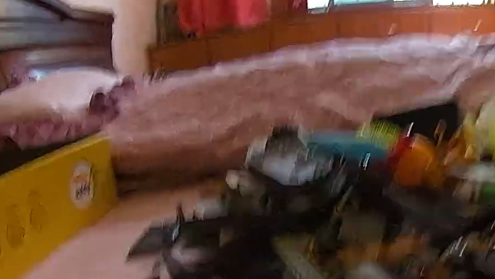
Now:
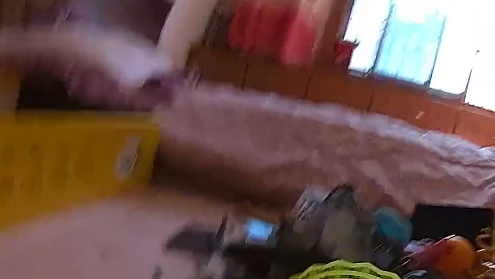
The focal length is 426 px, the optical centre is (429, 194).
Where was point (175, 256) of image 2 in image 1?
[136, 264]
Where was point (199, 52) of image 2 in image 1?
[158, 51]
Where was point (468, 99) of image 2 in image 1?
[436, 1]
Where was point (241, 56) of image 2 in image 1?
[198, 38]
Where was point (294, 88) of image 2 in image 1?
[260, 48]
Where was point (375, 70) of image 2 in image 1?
[334, 2]
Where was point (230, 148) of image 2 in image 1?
[182, 133]
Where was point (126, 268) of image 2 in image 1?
out of view
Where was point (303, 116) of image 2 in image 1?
[249, 73]
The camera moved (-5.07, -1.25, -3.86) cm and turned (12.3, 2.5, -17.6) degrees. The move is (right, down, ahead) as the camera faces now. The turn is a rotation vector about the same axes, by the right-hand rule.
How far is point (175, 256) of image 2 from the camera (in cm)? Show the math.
Same point in image 1: (136, 264)
Lens distortion: too large to triangulate
Depth by eye: about 27.3 cm
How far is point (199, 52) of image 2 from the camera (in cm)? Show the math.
Same point in image 1: (158, 51)
Lens distortion: too large to triangulate
Depth by eye: about 223.3 cm
